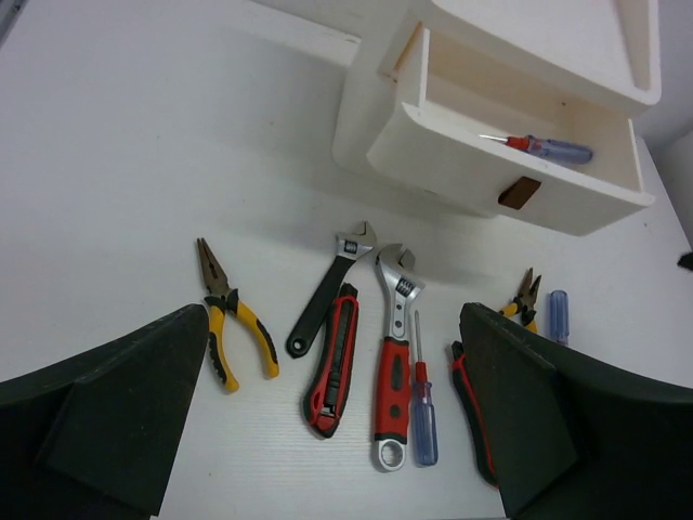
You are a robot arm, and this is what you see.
Would a small rightward step of the gripper, as seen by the wrist camera, shrink its side-to-side gap to the red-handled wrench at (x=395, y=260)?
yes
If every pixel's x is replaced by image width minus x, does the yellow pliers at (x=222, y=300) then sit to the left or right of the black-handled wrench at (x=354, y=244)?
right
From the camera's view, the yellow pliers at (x=222, y=300) is not on which side of the red-handled wrench at (x=395, y=260): right or left?
right
